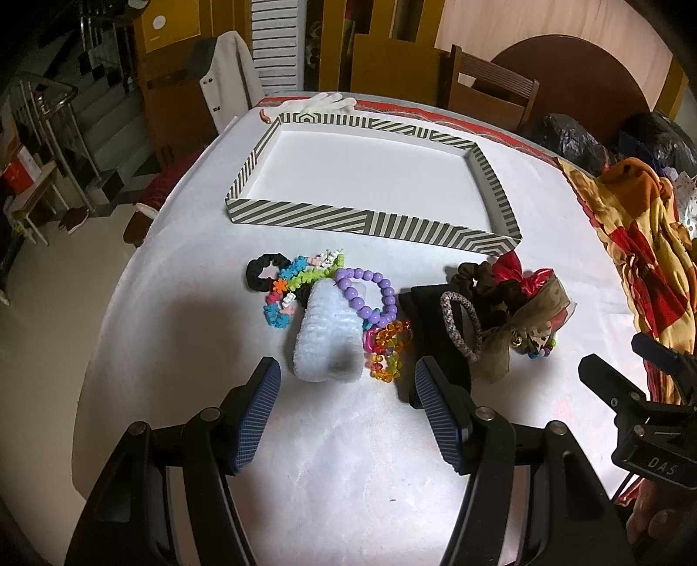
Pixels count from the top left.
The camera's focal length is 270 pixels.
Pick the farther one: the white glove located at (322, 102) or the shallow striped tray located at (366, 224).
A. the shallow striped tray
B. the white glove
B
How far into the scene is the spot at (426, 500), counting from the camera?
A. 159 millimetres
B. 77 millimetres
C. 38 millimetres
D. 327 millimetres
A
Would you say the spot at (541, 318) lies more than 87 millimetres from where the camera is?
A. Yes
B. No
A
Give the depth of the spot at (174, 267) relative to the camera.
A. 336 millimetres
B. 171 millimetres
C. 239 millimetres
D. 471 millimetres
C
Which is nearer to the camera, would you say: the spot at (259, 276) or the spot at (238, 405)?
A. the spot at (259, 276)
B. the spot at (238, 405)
B
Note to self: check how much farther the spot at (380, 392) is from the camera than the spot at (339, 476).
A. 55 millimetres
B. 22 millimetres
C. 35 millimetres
C
